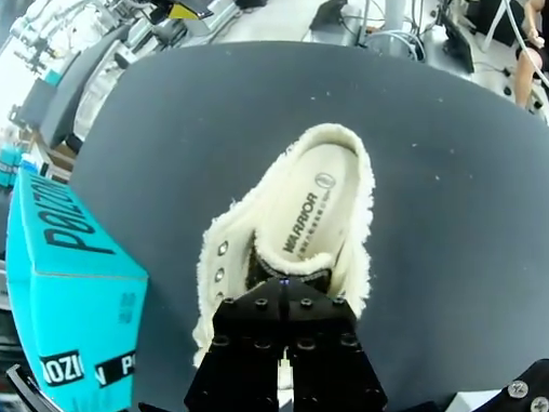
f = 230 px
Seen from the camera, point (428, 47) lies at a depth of 64 centimeters.
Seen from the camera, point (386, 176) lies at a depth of 19 centimeters.
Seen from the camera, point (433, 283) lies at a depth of 16 centimeters.
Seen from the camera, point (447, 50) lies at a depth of 59 centimeters.
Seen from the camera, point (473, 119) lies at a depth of 17 centimeters.
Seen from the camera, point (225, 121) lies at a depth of 26 centimeters.
